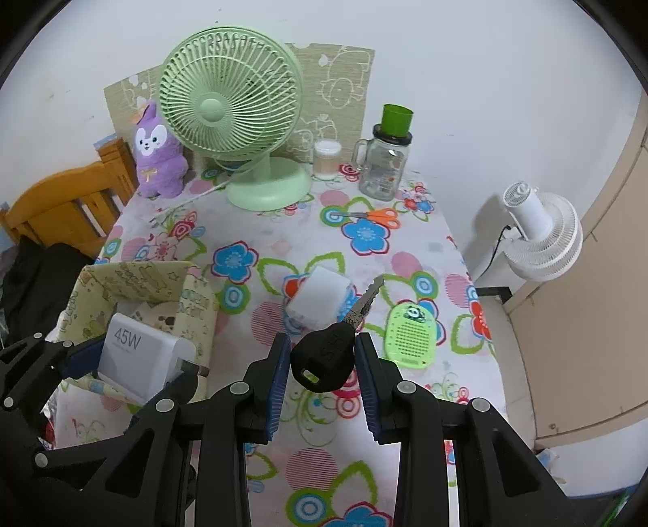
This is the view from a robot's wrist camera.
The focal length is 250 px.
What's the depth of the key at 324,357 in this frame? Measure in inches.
5
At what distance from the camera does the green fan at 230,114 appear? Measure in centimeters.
24
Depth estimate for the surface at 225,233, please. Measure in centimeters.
40
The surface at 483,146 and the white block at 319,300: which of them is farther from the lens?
surface at 483,146
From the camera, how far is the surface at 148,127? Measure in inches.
14
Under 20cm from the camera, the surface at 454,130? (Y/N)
N
